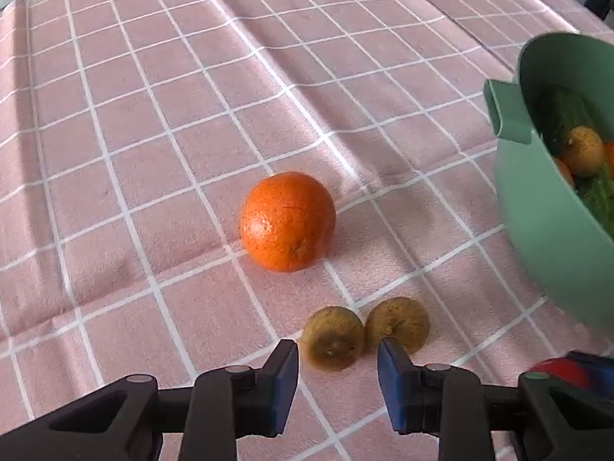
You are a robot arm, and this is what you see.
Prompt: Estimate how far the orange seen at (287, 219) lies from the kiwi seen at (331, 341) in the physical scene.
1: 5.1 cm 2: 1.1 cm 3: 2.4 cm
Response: 1: 5.1 cm

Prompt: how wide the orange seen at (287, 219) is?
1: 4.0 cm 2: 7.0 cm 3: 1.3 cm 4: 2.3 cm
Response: 1: 4.0 cm

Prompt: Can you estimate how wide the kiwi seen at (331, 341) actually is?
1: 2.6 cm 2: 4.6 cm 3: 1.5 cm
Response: 1: 2.6 cm

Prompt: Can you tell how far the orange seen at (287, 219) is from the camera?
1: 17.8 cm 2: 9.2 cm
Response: 1: 17.8 cm

